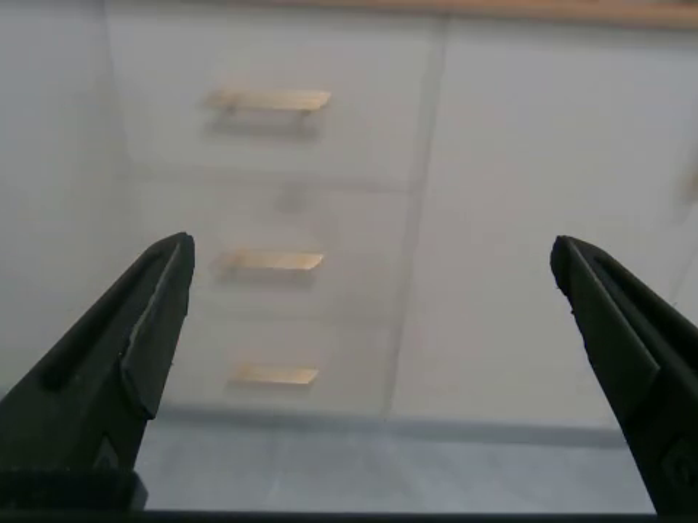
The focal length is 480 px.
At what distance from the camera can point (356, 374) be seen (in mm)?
866

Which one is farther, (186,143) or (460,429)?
(460,429)

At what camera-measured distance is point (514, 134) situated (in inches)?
24.86

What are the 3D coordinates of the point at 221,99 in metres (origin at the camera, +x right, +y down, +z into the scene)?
(-0.159, -0.203, 0.590)

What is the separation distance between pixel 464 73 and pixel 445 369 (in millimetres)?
514

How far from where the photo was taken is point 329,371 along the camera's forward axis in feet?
2.821

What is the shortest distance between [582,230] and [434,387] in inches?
15.17

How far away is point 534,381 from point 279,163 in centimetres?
62.0

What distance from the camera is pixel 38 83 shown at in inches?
22.78

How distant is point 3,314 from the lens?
786 mm

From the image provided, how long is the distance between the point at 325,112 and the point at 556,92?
0.294 m

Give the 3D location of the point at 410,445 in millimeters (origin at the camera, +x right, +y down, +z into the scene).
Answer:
(122, 364, 941)

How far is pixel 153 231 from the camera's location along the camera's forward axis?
69.2 cm

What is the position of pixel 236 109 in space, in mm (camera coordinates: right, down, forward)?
(-144, -193, 600)

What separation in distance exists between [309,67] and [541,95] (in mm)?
295

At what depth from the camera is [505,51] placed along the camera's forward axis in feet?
1.884

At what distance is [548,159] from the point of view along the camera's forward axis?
0.651 meters

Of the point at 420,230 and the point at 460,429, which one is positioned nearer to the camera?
the point at 420,230

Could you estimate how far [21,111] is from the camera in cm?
59.6

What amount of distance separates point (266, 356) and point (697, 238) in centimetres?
71.3
